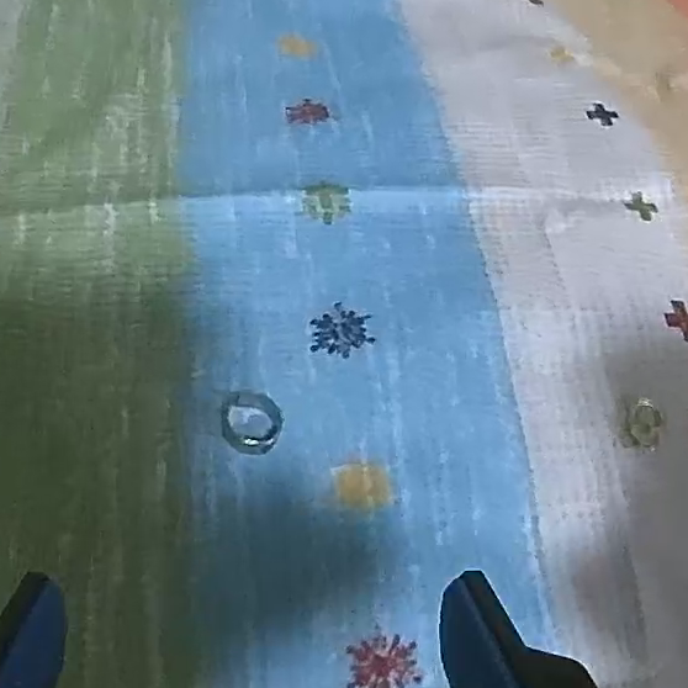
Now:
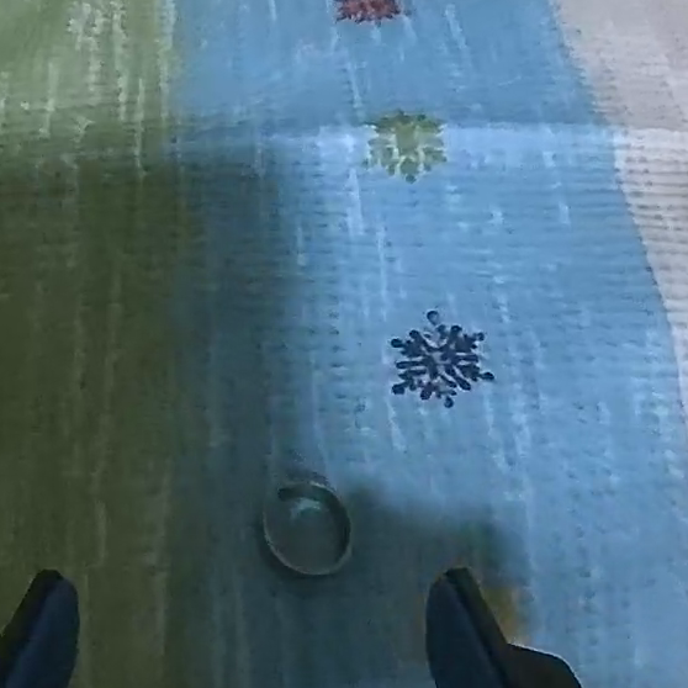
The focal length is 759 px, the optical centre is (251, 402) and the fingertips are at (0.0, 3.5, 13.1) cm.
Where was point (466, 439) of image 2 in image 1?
[357, 374]
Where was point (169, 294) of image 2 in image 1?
[171, 292]
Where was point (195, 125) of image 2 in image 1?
[189, 189]
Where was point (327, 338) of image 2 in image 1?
[270, 317]
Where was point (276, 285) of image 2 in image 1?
[241, 285]
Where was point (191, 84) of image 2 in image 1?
[187, 164]
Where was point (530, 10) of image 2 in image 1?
[422, 113]
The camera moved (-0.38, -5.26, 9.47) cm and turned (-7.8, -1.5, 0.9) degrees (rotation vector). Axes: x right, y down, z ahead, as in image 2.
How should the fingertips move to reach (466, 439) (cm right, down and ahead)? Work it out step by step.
Match in image 1: (357, 374)
Lens distortion: small
With the camera's turn undone = (357, 374) rotated by (7.8, 1.5, -0.9) degrees = (378, 267)
Disparity in y = 267 - 439 = -172 px
Pixels from centre = 267 - 402 = -135 px
Depth = (focal length × move down - pixels from centre × move ahead) / disparity = (759 × (-5.26) - (-135) × 9.47) / (-172) = (-3992.34 - (-1278.45)) / (-172) = -2713.89 / (-172) = 15.8 cm
Right of the camera = (x - centre x) × depth / focal length = (466 - 251) × 15.8 / 759 = 4.5 cm
Down from the camera = (y - centre y) × depth / focal length = (439 - 402) × 15.8 / 759 = 0.8 cm
From the fingertips = (right, down, depth) - fingertips = (4.5, 0.8, 15.8) - (0.0, 3.5, 13.1) = (4.5, -2.7, 2.7) cm
Is that point where the fingertips would close? no
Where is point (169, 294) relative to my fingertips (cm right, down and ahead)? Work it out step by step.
Match in image 1: (171, 292)
Lens distortion: small
With the camera's turn undone = (171, 292) rotated by (7.8, 1.5, -0.9) degrees = (186, 185)
Disparity in y = 185 - 294 = -109 px
Pixels from centre = 185 - 402 = -217 px
Depth = (focal length × move down - pixels from centre × move ahead) / disparity = (759 × (-5.26) - (-217) × 9.47) / (-109) = (-3992.34 - (-2054.99)) / (-109) = -1937.35 / (-109) = 17.8 cm
Right of the camera = (x - centre x) × depth / focal length = (169 - 251) × 17.8 / 759 = -1.9 cm
Down from the camera = (y - centre y) × depth / focal length = (294 - 402) × 17.8 / 759 = -2.5 cm
From the fingertips = (right, down, depth) - fingertips = (-1.9, -2.5, 17.8) - (0.0, 3.5, 13.1) = (-1.9, -6.0, 4.7) cm
Is that point where the fingertips would close? no
